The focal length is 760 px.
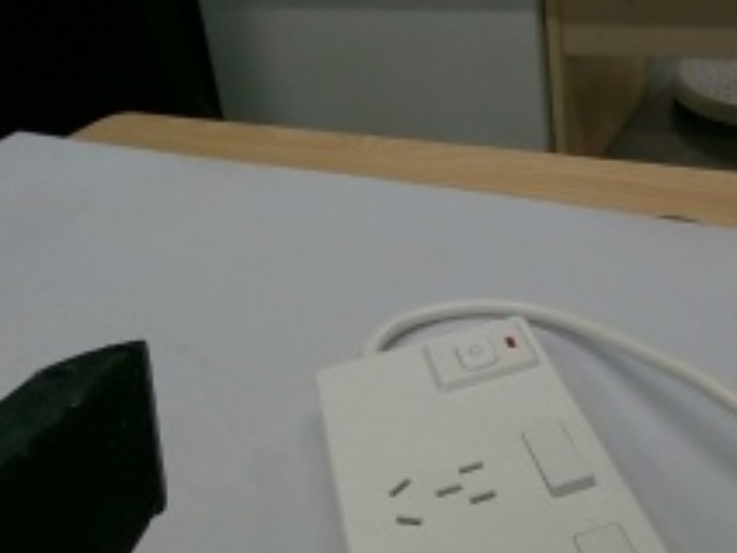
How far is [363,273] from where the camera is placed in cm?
38.7

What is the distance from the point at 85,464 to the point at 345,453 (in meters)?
0.177

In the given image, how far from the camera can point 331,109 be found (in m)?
1.759

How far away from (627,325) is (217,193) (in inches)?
11.43

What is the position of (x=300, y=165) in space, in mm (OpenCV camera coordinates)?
(-47, -79, 551)

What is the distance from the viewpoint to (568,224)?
1.266 ft

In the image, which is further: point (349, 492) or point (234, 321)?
point (234, 321)

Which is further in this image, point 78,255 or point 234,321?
point 78,255

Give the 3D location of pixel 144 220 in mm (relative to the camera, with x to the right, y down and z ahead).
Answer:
(-138, -34, 487)

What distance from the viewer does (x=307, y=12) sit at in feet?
5.424

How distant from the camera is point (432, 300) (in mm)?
354

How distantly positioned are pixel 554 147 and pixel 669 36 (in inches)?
12.23

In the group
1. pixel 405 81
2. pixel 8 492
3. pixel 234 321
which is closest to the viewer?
pixel 8 492

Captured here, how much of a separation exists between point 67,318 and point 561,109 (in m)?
1.260

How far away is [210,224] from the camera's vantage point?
1.527 ft

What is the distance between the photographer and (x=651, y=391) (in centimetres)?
27.7

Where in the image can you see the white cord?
(679, 370)

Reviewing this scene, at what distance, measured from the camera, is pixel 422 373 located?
27.6cm
